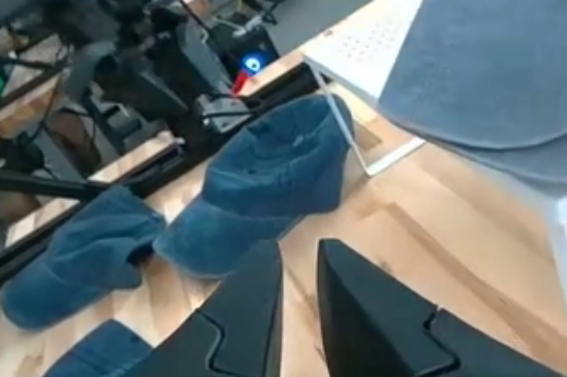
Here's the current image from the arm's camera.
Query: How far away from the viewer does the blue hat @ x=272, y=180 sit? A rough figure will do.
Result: Approximately 56 centimeters.
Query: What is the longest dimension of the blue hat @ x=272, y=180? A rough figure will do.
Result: Approximately 23 centimeters.
